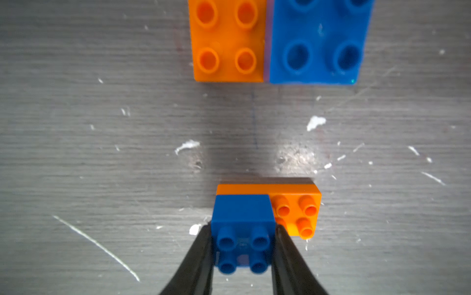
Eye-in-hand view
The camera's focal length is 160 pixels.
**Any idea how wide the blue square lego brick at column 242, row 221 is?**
0.029 metres

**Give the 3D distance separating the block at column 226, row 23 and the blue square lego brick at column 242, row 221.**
0.077 metres

